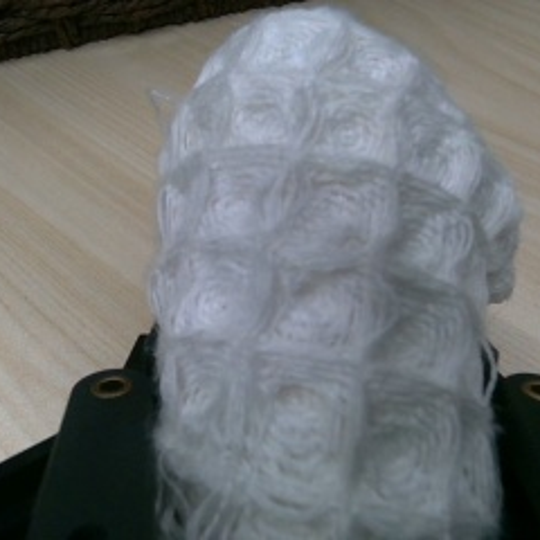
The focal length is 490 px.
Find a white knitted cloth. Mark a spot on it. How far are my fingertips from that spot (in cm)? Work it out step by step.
Where the fingertips would meet: at (287, 298), depth ≈ 11.2 cm
White knitted cloth: at (340, 214), depth ≈ 6.5 cm
Ahead = object depth - fingertip depth = 6.5 - 11.2 = -4.7 cm
Right of the fingertips ≈ 0.3 cm
Down from the fingertips ≈ -1.4 cm
Total distance = √(ahead² + right² + down²) = √((-4.7)² + 0.3² + (-1.4)²) = 4.9 cm
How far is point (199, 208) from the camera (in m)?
0.070
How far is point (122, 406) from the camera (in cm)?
7.0
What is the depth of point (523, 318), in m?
0.137
